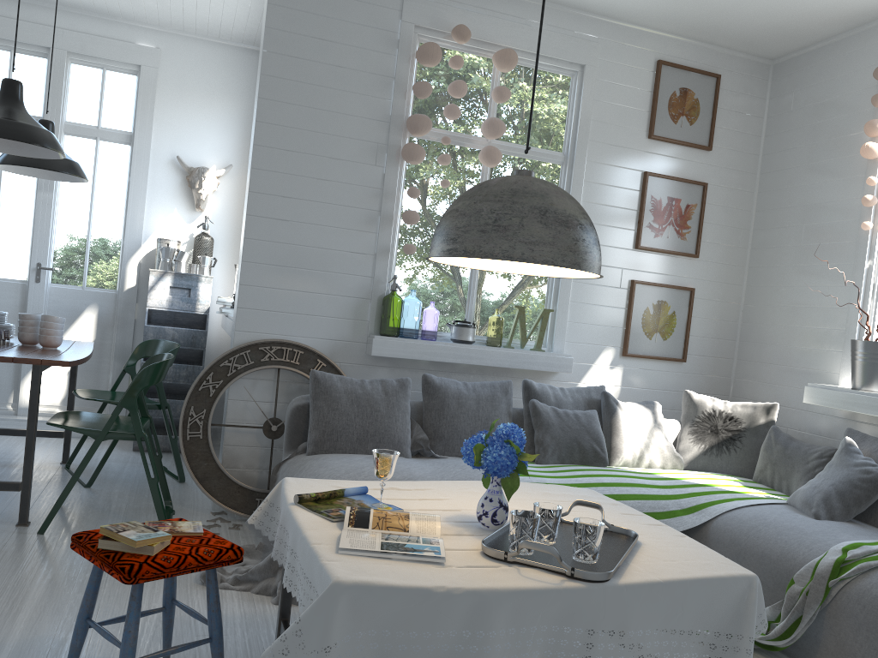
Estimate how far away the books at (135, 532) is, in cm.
243.9
